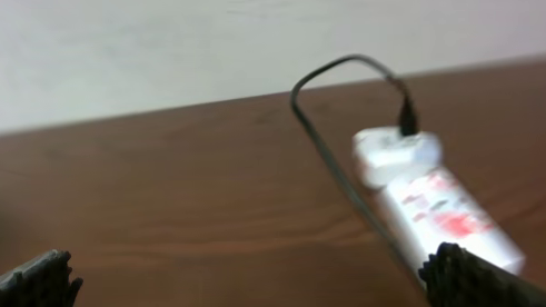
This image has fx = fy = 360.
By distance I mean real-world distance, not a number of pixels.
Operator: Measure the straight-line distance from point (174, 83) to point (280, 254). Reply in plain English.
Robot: The segment joining point (174, 83) and point (280, 254) has a length of 15.0 inches.
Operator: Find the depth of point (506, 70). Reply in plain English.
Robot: Point (506, 70) has a depth from the camera of 23.7 inches.
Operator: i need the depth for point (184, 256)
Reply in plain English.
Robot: The depth of point (184, 256) is 12.8 inches.
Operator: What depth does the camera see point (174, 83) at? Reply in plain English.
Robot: The estimated depth of point (174, 83) from the camera is 23.2 inches.
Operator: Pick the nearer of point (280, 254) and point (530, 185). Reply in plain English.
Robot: Between point (280, 254) and point (530, 185), the one more in the foreground is point (280, 254).
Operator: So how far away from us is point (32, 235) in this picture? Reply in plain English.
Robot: Point (32, 235) has a depth from the camera of 14.5 inches.
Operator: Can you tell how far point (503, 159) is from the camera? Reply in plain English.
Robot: From the viewpoint of this photo, point (503, 159) is 16.0 inches away.
